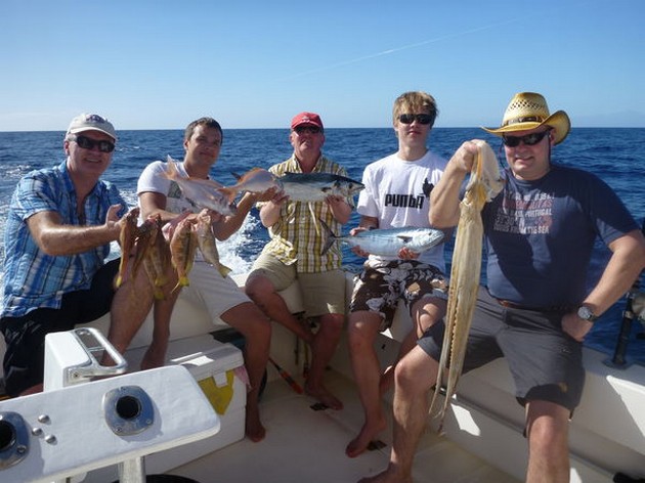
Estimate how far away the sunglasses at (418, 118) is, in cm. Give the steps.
Edge pixels: (397, 118), (434, 119)
Real span ≈ 16.1 cm
Apparent span = √((434 − 397)² + (119 − 118)²) = 37 px
Focal length ≈ 520 px
Distance from the camera = focal length × real span / apparent span = 520 × 16.1 / 37 = 226.3 cm
